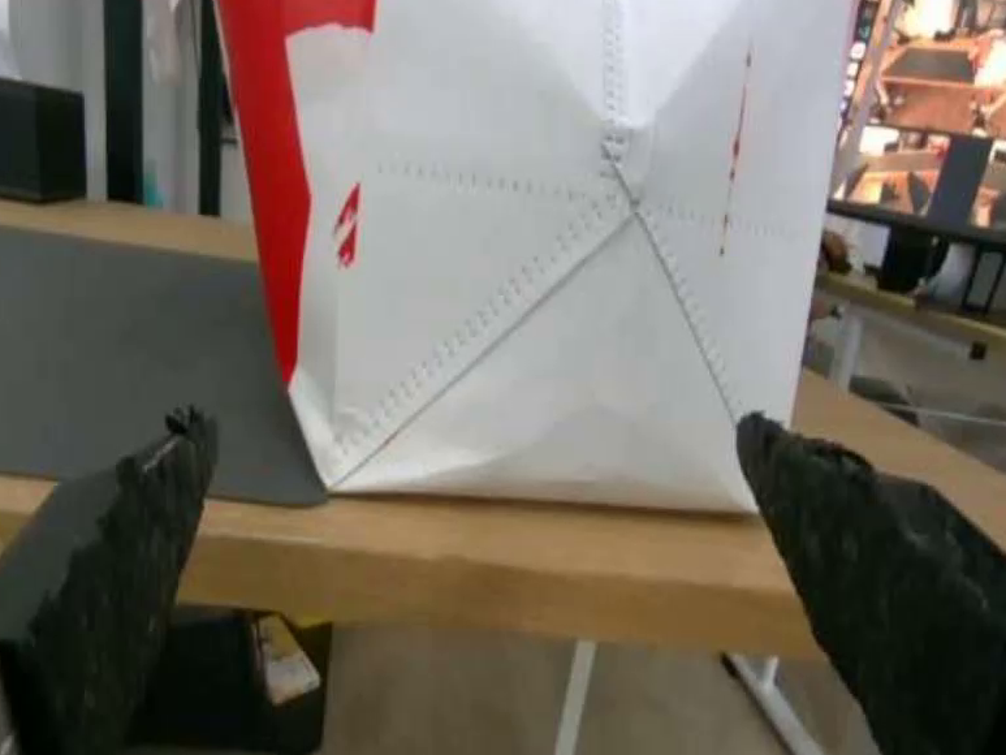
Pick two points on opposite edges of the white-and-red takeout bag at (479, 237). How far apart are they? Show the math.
True size ≈ 22.5 cm
Edges: (258, 237), (817, 237)
Size in the image = 817 - 258 = 559 px
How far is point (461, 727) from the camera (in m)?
1.355
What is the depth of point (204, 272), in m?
0.530
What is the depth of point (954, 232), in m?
1.052
